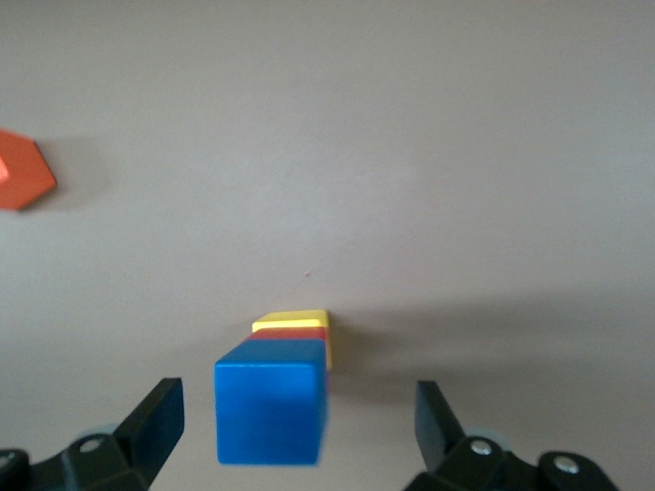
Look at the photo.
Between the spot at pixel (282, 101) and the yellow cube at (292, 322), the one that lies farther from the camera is the spot at pixel (282, 101).
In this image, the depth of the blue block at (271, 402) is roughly 0.171 m.
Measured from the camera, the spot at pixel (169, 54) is 0.349 m away.
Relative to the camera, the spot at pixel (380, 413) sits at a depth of 0.328 m.
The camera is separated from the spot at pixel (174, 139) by 0.348 m.
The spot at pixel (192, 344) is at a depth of 0.345 m.
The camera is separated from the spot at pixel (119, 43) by 0.354 m.
